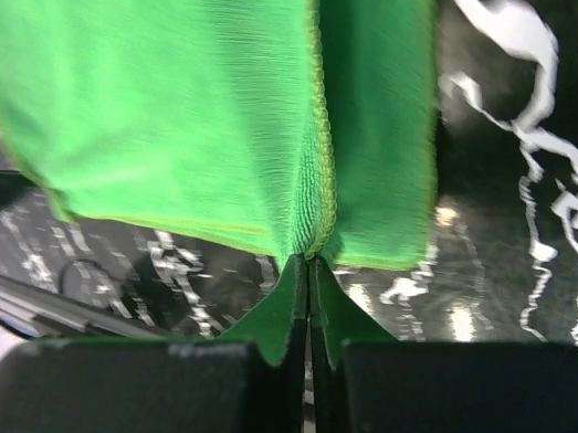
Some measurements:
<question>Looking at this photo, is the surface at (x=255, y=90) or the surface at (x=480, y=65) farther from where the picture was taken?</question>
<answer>The surface at (x=255, y=90)</answer>
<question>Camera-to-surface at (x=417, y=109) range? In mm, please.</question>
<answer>Around 139 mm</answer>
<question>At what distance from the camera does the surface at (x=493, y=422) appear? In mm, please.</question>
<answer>Around 30 mm</answer>
